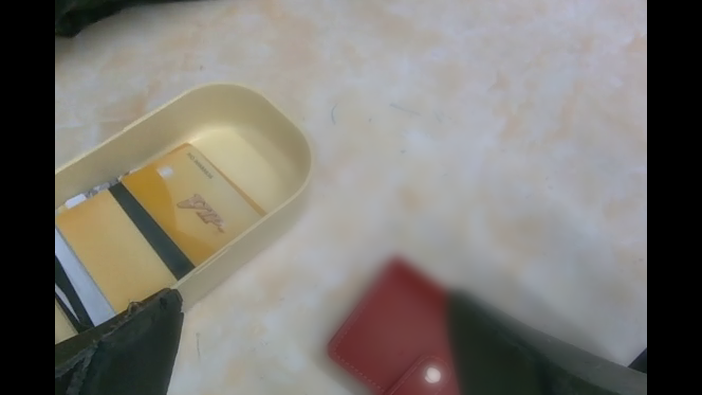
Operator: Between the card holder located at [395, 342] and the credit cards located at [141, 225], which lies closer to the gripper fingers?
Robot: card holder
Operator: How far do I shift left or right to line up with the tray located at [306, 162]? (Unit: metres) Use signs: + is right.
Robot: -0.004
